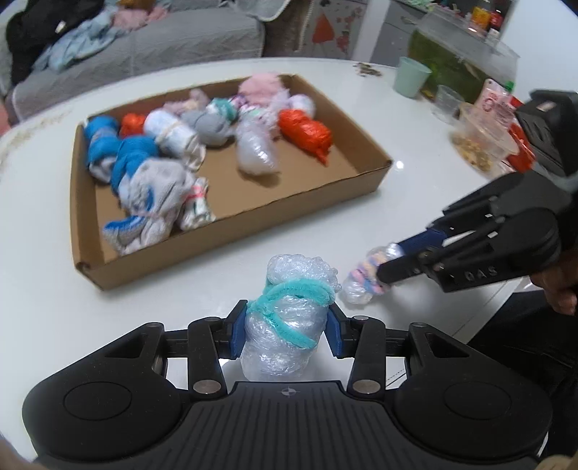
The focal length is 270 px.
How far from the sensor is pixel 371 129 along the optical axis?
0.374 m

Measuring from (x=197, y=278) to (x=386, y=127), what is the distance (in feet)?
1.174

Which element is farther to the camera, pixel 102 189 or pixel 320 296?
pixel 102 189

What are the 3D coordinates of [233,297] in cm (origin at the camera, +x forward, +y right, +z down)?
(22.5, -5.0, 2.9)

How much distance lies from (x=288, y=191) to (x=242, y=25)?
0.870 meters

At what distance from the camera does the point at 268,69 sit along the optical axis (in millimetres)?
424

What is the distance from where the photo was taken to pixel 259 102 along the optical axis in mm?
296

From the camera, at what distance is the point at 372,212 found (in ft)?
0.959

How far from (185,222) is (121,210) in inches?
3.21

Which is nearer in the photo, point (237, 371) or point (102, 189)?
point (237, 371)

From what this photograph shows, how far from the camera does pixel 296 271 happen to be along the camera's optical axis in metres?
0.152

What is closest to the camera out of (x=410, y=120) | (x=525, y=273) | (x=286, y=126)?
(x=525, y=273)

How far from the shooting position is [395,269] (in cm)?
18.7

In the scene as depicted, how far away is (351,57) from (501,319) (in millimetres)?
1308

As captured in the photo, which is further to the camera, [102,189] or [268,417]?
[102,189]

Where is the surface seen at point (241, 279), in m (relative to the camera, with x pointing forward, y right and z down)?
(0.233, -0.045, 0.015)

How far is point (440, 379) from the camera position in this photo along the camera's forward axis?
63 millimetres

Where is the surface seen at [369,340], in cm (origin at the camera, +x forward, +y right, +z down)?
(9.8, 2.7, 2.8)

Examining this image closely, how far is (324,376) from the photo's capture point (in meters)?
0.208

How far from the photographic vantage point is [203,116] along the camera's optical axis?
10.92 inches

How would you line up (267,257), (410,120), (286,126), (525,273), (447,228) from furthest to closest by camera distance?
(410,120) → (286,126) → (267,257) → (447,228) → (525,273)

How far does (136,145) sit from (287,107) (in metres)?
0.180

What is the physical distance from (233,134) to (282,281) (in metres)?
0.220
